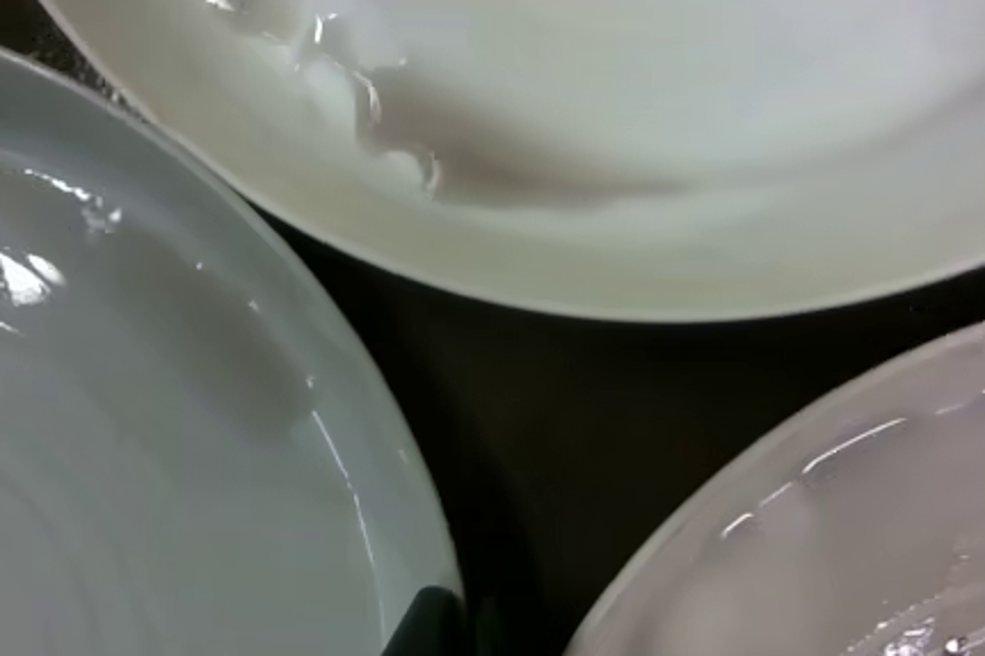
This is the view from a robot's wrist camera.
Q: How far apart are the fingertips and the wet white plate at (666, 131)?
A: 2.8 inches from the fingertips.
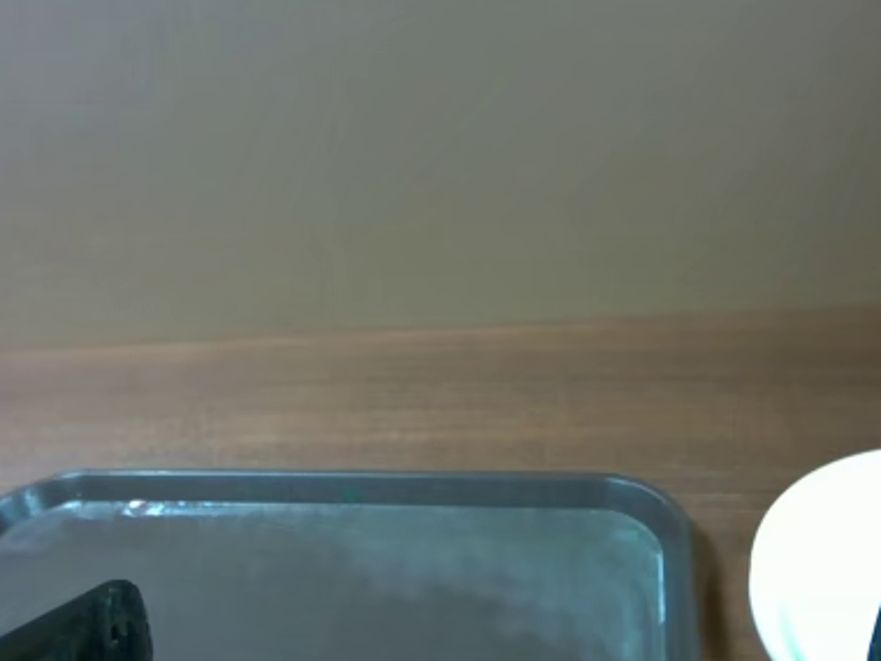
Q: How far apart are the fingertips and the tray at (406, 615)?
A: 10.7 inches from the fingertips.
